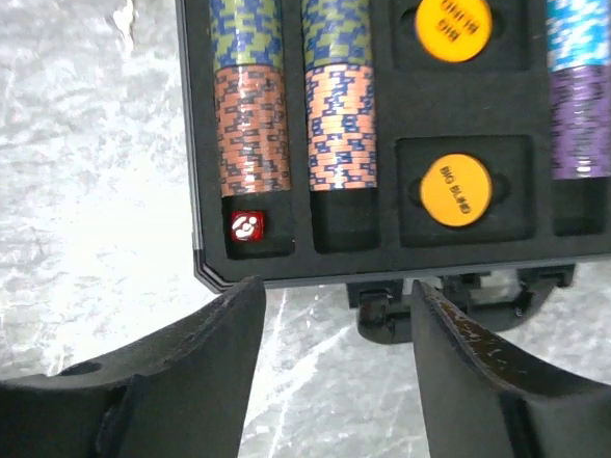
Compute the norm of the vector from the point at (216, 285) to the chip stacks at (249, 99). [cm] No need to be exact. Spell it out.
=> eleven centimetres
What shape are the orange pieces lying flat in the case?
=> Round, like discs
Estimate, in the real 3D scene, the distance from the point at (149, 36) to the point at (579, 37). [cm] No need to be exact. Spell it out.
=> twenty-seven centimetres
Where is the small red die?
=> The die is in a slot of the black case, next to the end of a stack of chips.
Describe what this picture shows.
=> An open black case holding rows of colourful poker chips, a red die and round orange discs sits on a pale marbled surface, with two dark gripper fingers in front of it.
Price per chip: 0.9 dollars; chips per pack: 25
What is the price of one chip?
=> One chip costs 0.9 dollars.
